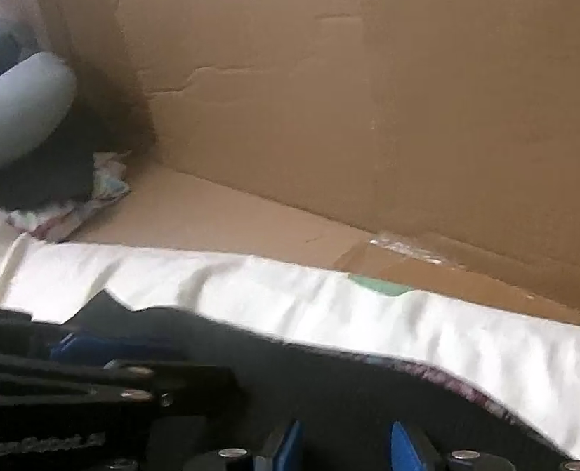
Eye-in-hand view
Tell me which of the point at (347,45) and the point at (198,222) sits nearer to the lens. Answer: The point at (347,45)
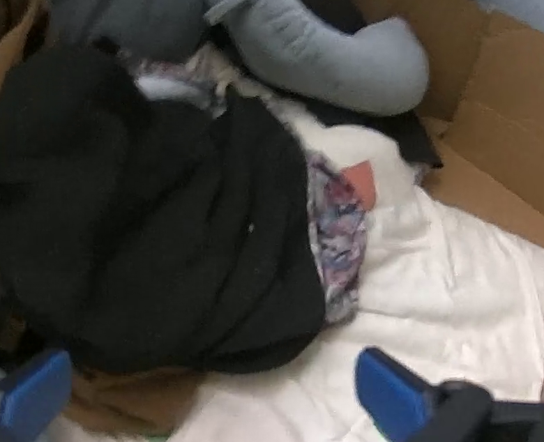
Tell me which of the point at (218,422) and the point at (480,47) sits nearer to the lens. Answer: The point at (218,422)
